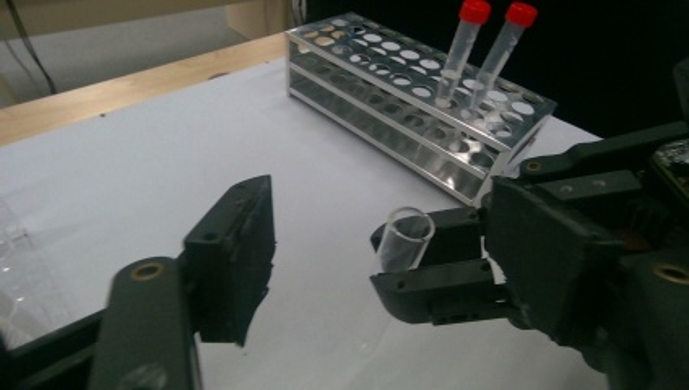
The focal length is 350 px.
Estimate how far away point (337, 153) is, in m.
0.341
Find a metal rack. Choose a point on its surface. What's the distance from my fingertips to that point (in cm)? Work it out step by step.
Where the fingertips would meet: pixel (375, 201), depth: about 11.2 cm
Metal rack: pixel (363, 70), depth: about 31.1 cm
Ahead = object depth - fingertip depth = 31.1 - 11.2 = 19.9 cm
Right of the fingertips: about 0.7 cm
Down from the fingertips: about -11.2 cm
Distance = sqrt(ahead^2 + right^2 + down^2) = sqrt(19.9^2 + 0.7^2 + (-11.2)^2) = 22.8 cm
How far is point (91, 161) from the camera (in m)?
0.299
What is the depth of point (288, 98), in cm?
39.9
